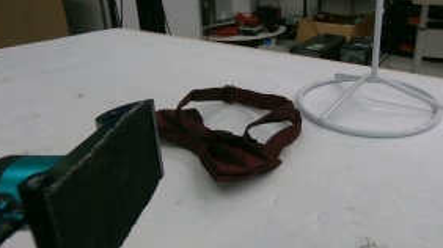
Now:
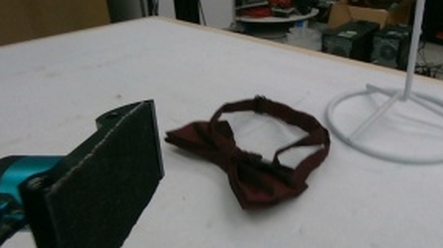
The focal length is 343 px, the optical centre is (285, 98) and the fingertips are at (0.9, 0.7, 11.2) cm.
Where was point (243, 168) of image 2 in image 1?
[213, 145]
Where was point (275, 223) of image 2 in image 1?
[249, 196]
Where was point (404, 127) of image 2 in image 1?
[373, 108]
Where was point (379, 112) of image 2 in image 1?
[347, 94]
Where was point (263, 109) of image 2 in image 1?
[232, 98]
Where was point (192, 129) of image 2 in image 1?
[159, 115]
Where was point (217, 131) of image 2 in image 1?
[186, 115]
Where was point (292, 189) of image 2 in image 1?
[266, 162]
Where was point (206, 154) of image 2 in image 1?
[175, 138]
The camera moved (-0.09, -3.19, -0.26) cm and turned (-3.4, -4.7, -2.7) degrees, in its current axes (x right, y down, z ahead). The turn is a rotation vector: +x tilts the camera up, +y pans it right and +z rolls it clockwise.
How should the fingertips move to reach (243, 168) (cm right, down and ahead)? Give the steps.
Match in image 1: (213, 145)
Lens distortion: small
Corrected for the turn = (213, 145) rotated by (3.4, 4.7, 2.7) degrees = (241, 121)
Shift in y = 121 - 168 = -47 px
Pixels from centre = 121 - 98 = 23 px
Depth = (focal length * move down - pixels from centre * move ahead) / shift = (343 * (-3.19) - 23 * (-0.26)) / (-47) = (-1094.17 - (-5.98)) / (-47) = -1088.19 / (-47) = 23.2 cm
Right of the camera = (x - centre x) * depth / focal length = (243 - 285) * 23.2 / 343 = -2.8 cm
Down from the camera = (y - centre y) * depth / focal length = (168 - 98) * 23.2 / 343 = 4.7 cm
Offset = (right, down, depth) - fingertips = (-2.8, 4.7, 23.2) - (0.9, 0.7, 11.2) = (-3.7, 4.0, 12.0) cm
Between the fingers? no
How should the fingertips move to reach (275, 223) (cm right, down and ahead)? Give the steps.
Match in image 1: (249, 196)
Lens distortion: small
Corrected for the turn = (249, 196) rotated by (3.4, 4.7, 2.7) degrees = (274, 173)
Shift in y = 173 - 223 = -50 px
Pixels from centre = 173 - 98 = 75 px
Depth = (focal length * move down - pixels from centre * move ahead) / shift = (343 * (-3.19) - 75 * (-0.26)) / (-50) = (-1094.17 - (-19.5)) / (-50) = -1074.67 / (-50) = 21.5 cm
Right of the camera = (x - centre x) * depth / focal length = (275 - 285) * 21.5 / 343 = -0.6 cm
Down from the camera = (y - centre y) * depth / focal length = (223 - 98) * 21.5 / 343 = 7.8 cm
Offset = (right, down, depth) - fingertips = (-0.6, 7.8, 21.5) - (0.9, 0.7, 11.2) = (-1.5, 7.1, 10.3) cm
Between the fingers? no
